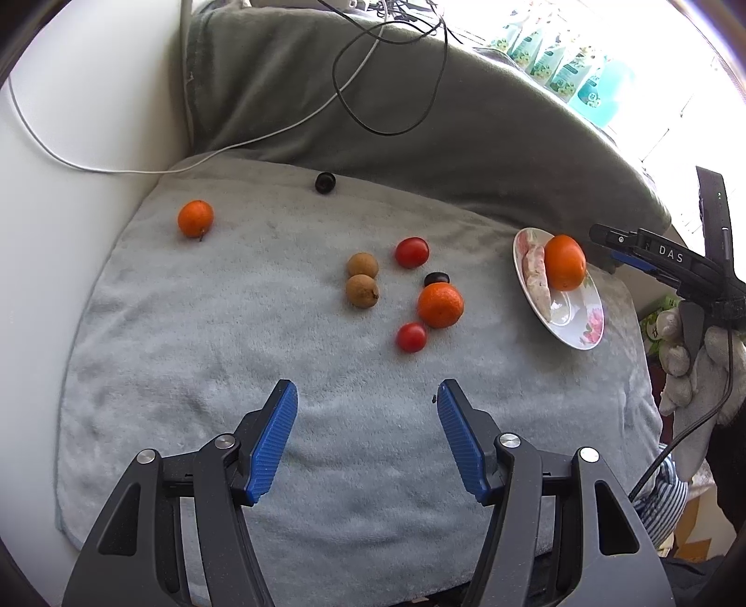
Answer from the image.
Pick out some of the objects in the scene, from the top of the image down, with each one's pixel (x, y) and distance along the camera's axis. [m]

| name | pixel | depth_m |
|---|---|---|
| red cherry tomato | [411, 253] | 0.271 |
| brown longan fruit | [365, 263] | 0.255 |
| brown longan fruit | [362, 291] | 0.242 |
| white floral plate | [577, 318] | 0.317 |
| red cherry tomato | [411, 337] | 0.234 |

